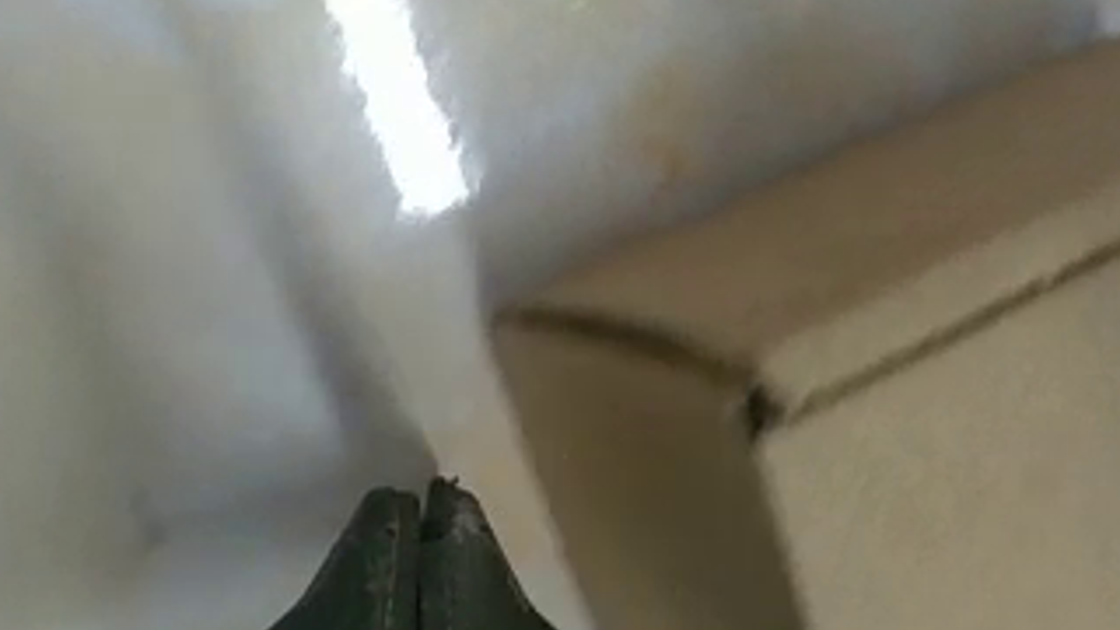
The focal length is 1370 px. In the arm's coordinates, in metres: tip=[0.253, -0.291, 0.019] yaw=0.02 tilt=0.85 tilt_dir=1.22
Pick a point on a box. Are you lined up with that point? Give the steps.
Box: pixel (1062, 442)
Spot straight below the gripper: (403, 514)
Error right in the picture ≈ 0.044 m
Error up in the picture ≈ 0.013 m
Picture right, in the arm's axes = (cos(yaw), sin(yaw)) = (cos(0.02), sin(0.02)) = (1.000, 0.020)
Picture up, in the arm's axes = (-sin(yaw), cos(yaw)) = (-0.020, 1.000)
Move = error right × picture right + error up × picture up = 0.044 × (1.000, 0.020) + 0.013 × (-0.020, 1.000) = (0.044, 0.014) m
New position = tip + move = (0.253, -0.291) + (0.044, 0.014) = (0.297, -0.277) m
Distance to move = √(0.044² + 0.014²) = 0.046 m
Lined up (within 0.02 m)? 0.046 ≥ 0.02, so no
